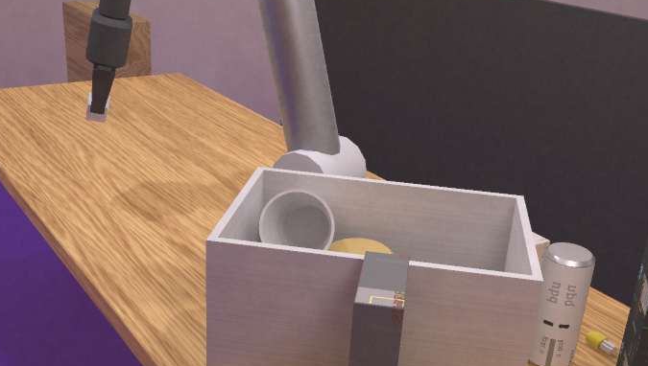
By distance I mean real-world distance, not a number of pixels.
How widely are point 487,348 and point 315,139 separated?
0.33 metres

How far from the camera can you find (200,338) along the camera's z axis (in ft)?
2.74

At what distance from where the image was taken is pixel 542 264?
791 millimetres

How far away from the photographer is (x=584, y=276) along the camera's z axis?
30.29 inches

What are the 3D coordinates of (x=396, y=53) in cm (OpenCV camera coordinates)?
(16.6, -29.9, 174.1)

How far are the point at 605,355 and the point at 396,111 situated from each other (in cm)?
100.9

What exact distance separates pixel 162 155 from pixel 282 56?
22.59 inches

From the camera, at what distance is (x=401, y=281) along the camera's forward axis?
2.003ft

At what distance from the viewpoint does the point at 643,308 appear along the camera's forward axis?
72.6 cm

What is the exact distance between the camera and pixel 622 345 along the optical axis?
797 millimetres

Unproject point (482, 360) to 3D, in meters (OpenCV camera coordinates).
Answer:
(0.145, 0.162, 0.682)

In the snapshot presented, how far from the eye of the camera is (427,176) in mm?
1720

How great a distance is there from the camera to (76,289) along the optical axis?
7.385ft

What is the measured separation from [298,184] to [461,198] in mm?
184

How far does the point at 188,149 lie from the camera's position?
1415mm

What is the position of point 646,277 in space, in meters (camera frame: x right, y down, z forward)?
(0.317, 0.093, 0.735)
